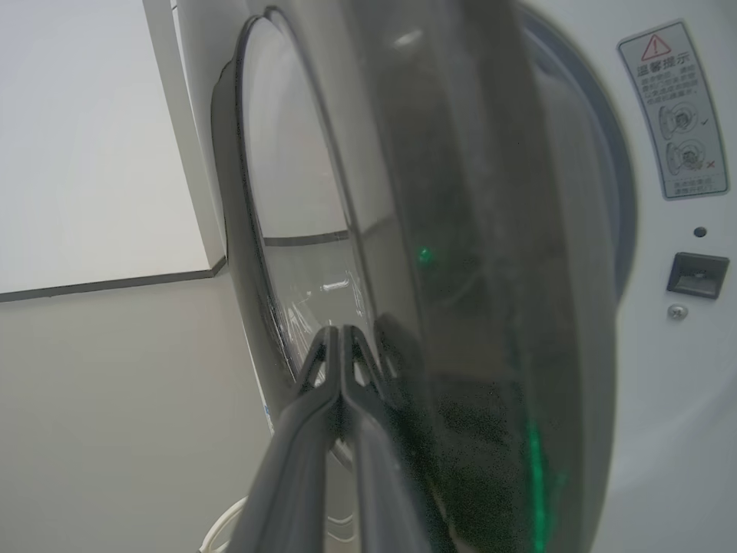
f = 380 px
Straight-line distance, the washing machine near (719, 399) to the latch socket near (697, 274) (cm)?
6.5 centimeters
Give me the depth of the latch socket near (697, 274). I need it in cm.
19.9 centimeters
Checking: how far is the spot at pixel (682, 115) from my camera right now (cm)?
18.1 centimeters
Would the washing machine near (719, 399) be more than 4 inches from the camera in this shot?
yes
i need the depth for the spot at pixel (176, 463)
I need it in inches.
26.2 inches
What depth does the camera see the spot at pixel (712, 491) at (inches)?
8.4 inches
